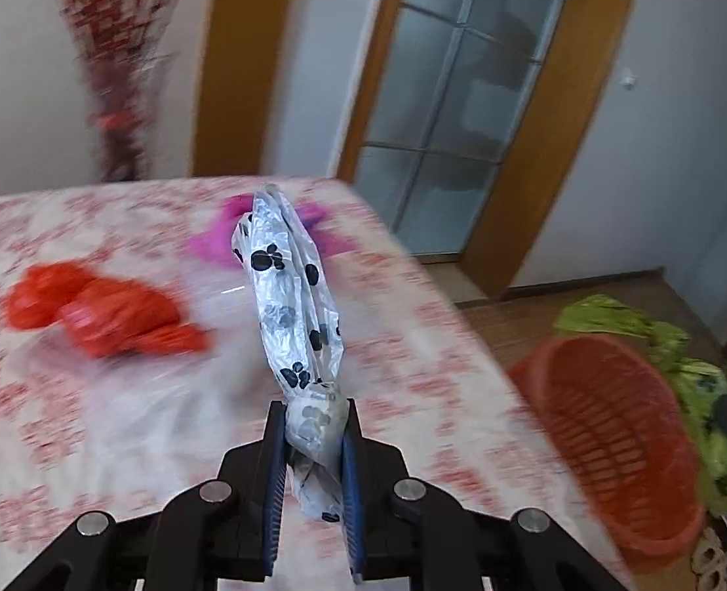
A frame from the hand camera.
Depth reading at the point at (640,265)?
Estimated at 2736 mm.
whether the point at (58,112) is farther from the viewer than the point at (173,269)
Yep
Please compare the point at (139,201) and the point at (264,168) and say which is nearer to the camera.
That would be the point at (139,201).
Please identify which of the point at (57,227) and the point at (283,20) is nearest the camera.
The point at (57,227).
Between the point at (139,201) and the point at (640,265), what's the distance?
Looks like 3455 mm.
